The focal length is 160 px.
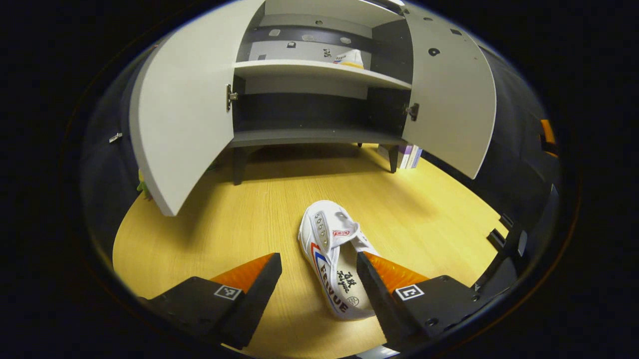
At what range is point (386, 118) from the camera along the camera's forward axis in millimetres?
465

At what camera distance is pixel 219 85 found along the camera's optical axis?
170 mm

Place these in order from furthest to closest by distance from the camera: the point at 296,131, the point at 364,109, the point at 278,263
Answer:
the point at 364,109 → the point at 296,131 → the point at 278,263

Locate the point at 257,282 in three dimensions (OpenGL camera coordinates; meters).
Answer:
(-0.044, -0.082, -0.086)

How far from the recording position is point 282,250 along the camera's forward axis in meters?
0.223

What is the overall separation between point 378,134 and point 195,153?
17.06 inches

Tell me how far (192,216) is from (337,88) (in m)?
0.651

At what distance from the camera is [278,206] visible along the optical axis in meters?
0.312

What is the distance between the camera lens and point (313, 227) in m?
0.223

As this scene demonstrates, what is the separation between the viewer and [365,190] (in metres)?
0.389

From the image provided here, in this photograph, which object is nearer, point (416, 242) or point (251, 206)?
point (416, 242)

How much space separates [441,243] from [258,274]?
13.31 inches

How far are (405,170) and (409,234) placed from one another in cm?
33.0

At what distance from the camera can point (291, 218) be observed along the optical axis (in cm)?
28.7

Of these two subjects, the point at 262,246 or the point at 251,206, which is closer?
the point at 262,246

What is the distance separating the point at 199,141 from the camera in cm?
14.8

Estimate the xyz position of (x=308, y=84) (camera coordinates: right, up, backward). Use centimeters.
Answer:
(-4.0, 40.4, -47.6)
